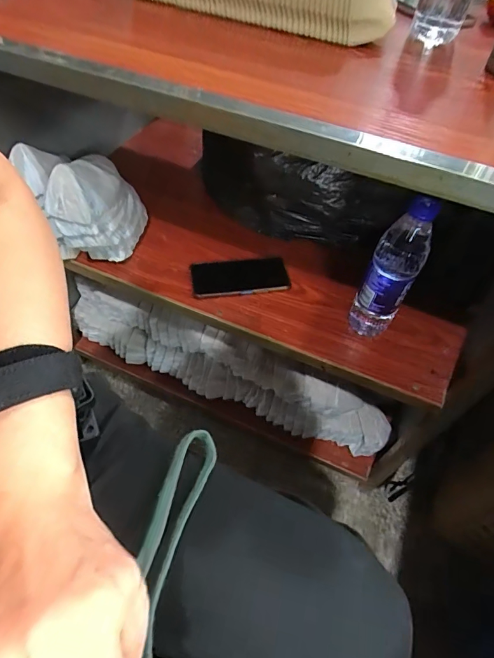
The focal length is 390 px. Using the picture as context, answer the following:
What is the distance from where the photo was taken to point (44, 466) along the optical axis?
196mm

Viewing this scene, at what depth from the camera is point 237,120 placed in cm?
36.2

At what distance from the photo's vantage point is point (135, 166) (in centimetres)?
82.4

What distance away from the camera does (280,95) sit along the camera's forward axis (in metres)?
0.414

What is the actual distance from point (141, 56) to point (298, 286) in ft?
1.271

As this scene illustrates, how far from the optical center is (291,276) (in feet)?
2.250

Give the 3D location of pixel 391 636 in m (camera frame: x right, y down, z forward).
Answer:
(0.080, 0.170, 0.218)

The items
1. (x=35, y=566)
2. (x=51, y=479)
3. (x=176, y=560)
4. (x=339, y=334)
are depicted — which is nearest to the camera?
(x=35, y=566)

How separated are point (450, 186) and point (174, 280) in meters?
0.452

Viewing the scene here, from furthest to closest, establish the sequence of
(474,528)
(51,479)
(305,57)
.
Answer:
(474,528) > (305,57) > (51,479)

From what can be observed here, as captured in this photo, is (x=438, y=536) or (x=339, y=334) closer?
(x=339, y=334)

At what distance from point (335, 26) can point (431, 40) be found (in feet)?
0.496

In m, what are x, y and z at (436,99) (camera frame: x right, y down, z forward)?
(0.202, -0.245, 0.421)

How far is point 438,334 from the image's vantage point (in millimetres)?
643

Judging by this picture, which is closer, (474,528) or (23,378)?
(23,378)

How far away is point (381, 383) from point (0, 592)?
51.4 cm

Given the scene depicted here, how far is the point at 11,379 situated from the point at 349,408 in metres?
0.682

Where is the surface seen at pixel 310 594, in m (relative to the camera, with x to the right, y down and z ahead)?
(0.035, 0.148, 0.219)

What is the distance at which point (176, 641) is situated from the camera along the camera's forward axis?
223 mm

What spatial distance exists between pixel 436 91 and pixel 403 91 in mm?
36

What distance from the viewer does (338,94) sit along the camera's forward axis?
0.414 meters

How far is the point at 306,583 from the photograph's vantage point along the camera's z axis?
22.2 centimetres

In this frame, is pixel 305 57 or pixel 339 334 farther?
pixel 339 334
